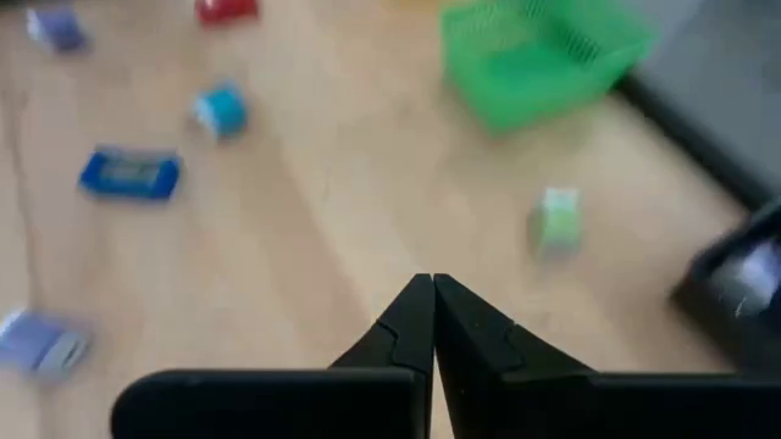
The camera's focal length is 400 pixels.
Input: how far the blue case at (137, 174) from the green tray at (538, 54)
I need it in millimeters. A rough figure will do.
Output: Around 373 mm
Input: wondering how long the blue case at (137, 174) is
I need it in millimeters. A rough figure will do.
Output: Around 66 mm
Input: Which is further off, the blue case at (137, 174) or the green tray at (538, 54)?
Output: The green tray
